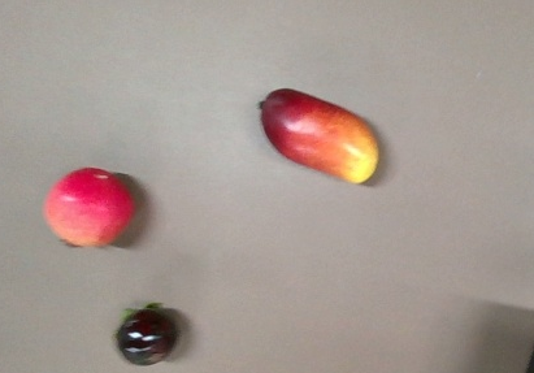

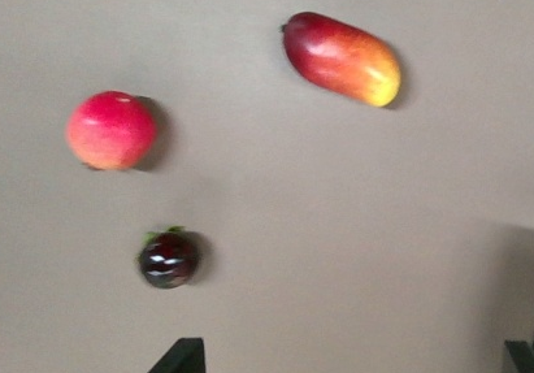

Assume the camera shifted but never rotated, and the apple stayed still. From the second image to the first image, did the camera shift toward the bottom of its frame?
No.

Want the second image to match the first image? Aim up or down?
Up.

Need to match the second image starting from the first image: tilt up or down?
Down.

